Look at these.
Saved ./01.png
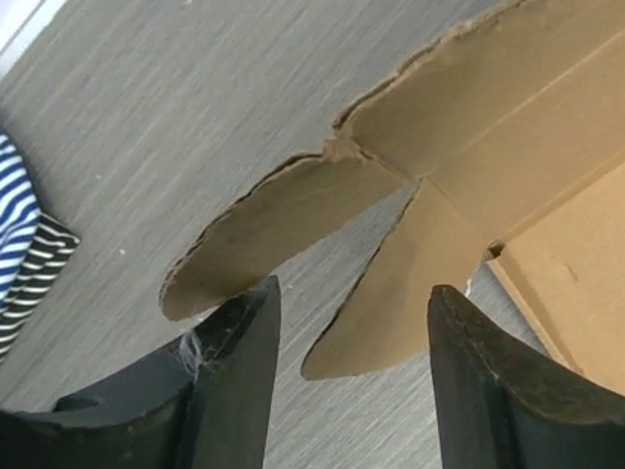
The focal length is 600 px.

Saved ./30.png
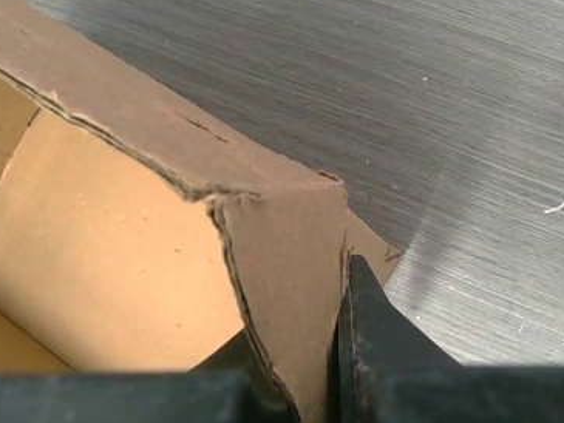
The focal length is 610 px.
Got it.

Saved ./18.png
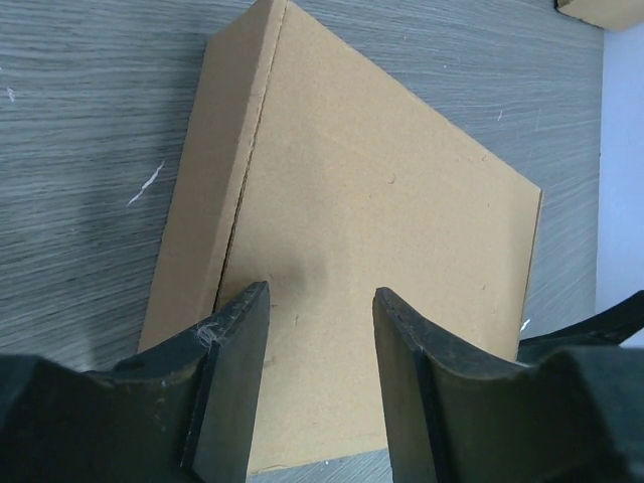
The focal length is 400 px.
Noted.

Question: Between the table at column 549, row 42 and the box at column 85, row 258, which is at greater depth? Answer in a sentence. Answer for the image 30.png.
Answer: The box is deeper.

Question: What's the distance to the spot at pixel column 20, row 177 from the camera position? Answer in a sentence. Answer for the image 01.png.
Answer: The spot at pixel column 20, row 177 sits about 40.5 cm away.

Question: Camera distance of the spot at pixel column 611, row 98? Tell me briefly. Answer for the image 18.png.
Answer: 60.3 cm.

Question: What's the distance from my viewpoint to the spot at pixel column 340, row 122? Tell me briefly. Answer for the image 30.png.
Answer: About 35.4 cm from the camera.

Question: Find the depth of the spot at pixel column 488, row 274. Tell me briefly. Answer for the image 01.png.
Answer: Around 34.8 cm.

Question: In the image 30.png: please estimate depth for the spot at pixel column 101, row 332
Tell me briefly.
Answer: Maybe 40.0 cm.

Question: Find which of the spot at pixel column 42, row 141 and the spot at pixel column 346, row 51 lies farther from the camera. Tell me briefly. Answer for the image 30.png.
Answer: The spot at pixel column 42, row 141, I'd say.

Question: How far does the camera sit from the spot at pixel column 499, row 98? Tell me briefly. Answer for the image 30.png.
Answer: About 32.6 cm from the camera.

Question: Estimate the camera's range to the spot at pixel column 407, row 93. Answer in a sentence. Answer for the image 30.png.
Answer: It's about 34.2 cm away.

